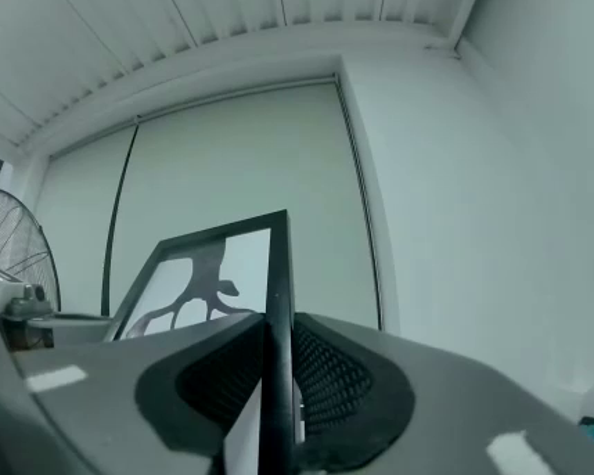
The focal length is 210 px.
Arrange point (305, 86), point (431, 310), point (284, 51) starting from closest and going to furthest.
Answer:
point (431, 310) < point (284, 51) < point (305, 86)

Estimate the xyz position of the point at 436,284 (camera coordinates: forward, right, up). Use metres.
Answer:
(0.799, 0.583, -0.207)

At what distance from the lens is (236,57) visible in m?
1.119

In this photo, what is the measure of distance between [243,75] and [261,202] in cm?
98.2

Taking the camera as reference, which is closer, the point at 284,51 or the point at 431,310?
the point at 431,310

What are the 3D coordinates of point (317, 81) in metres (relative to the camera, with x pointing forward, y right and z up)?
(1.264, 0.171, 1.122)

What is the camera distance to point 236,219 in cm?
114.4

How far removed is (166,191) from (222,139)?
0.526 m

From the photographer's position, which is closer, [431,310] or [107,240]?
[431,310]

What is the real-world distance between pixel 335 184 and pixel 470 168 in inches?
28.44

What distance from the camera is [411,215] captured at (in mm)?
863

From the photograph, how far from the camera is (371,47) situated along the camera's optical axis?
3.568 ft

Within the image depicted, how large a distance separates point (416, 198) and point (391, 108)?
53.8cm

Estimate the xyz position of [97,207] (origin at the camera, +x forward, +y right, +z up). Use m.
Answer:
(1.289, -1.653, 0.207)

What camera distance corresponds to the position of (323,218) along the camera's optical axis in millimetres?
1104

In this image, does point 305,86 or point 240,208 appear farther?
point 305,86

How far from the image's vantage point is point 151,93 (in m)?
1.198

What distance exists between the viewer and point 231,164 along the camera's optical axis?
47.91 inches

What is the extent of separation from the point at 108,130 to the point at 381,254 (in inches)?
100.13

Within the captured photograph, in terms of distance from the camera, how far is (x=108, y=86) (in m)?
1.210

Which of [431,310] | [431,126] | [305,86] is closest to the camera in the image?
[431,310]

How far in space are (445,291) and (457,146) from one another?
0.740m

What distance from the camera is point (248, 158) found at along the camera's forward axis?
1.213 meters
